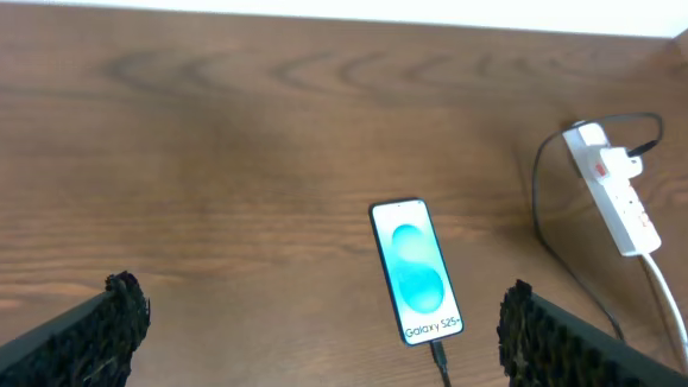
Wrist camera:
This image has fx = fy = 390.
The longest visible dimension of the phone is 15.9 cm.
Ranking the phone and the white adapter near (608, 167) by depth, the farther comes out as the white adapter.
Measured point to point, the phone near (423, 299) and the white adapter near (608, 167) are 33.7 cm apart.
